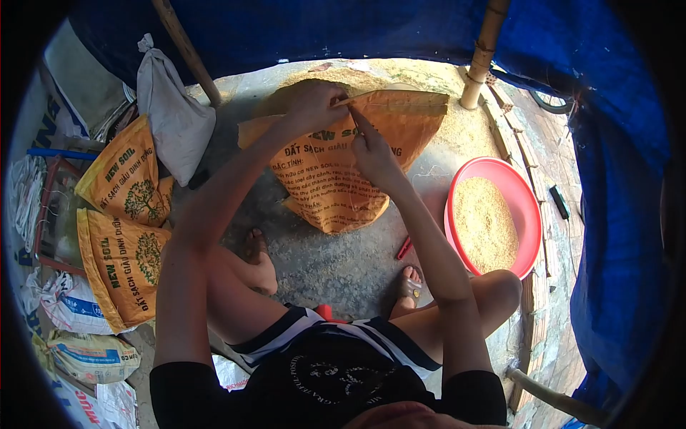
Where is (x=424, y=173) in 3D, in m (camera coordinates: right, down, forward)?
(0.324, -0.154, 0.795)

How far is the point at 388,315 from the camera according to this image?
0.625 m

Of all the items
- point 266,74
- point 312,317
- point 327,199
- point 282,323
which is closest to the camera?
point 282,323

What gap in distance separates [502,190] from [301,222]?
816mm

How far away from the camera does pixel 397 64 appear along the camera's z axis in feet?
3.291

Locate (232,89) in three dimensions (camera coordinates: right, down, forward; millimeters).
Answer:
(-589, -674, 951)

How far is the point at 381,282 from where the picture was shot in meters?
0.687

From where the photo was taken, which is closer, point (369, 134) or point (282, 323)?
point (369, 134)

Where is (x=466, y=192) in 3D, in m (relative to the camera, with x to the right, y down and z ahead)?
(0.469, -0.079, 0.726)

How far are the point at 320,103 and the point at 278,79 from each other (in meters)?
0.916

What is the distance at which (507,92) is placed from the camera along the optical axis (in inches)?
39.03

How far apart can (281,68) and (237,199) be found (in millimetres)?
1075

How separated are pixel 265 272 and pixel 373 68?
42.93 inches

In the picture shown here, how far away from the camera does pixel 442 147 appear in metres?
0.830

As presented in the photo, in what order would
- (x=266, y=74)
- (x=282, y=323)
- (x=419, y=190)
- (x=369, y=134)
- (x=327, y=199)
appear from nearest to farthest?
1. (x=369, y=134)
2. (x=282, y=323)
3. (x=327, y=199)
4. (x=419, y=190)
5. (x=266, y=74)

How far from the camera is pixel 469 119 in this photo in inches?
34.75

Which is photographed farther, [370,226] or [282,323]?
[370,226]

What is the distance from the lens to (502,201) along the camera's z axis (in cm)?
75.0

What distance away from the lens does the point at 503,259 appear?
65.3 centimetres

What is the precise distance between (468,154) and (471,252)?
43.7 cm

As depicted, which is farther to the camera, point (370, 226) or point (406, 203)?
point (370, 226)

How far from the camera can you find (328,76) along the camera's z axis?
93.7 cm

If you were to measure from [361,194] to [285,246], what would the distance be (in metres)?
0.323
